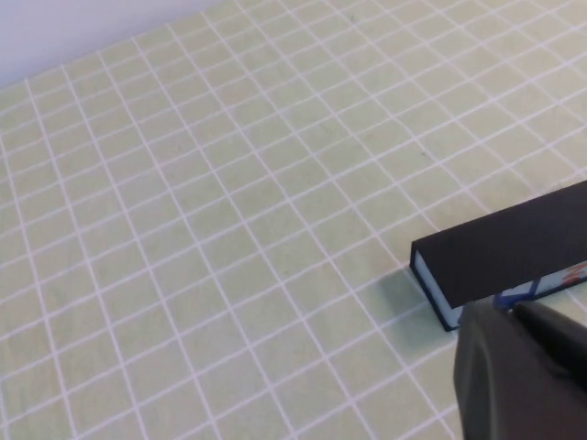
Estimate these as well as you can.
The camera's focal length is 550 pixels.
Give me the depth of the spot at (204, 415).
About 16.4 inches.
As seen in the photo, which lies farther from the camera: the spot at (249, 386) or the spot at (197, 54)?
The spot at (197, 54).
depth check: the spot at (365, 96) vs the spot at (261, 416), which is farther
The spot at (365, 96).
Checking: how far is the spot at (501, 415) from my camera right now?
About 2.7 inches.
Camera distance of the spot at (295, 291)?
About 18.5 inches.
